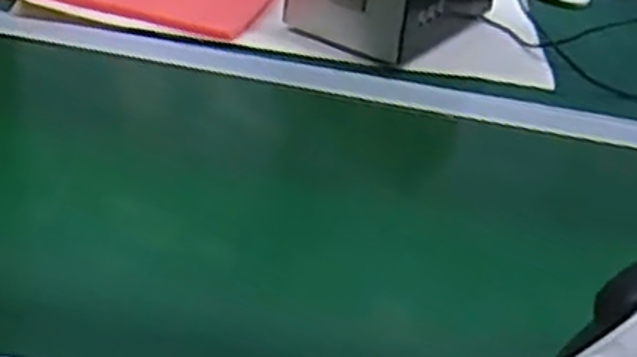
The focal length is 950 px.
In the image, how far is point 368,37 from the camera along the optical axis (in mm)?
824

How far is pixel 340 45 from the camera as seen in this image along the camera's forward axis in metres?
0.84

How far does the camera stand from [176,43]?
79.7cm

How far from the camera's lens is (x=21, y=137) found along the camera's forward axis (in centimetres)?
132.3

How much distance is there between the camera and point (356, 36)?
0.83 m

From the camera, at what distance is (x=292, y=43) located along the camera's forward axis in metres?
0.86
